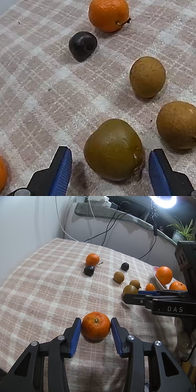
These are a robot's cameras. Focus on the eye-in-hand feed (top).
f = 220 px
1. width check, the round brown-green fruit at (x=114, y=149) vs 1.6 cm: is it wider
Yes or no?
yes
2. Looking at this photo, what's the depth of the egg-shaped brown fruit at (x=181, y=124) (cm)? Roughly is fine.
11 cm
